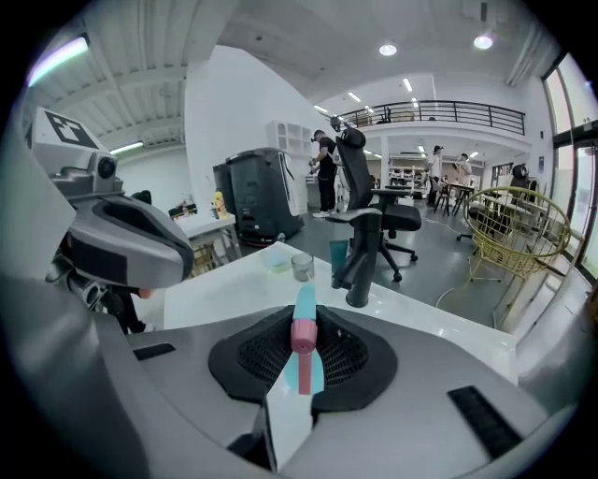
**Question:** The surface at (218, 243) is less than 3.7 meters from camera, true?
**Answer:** yes

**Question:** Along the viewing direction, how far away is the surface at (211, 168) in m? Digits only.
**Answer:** 1.25

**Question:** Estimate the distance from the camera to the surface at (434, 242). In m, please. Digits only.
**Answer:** 1.30

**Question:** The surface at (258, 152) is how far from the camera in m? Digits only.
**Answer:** 1.18

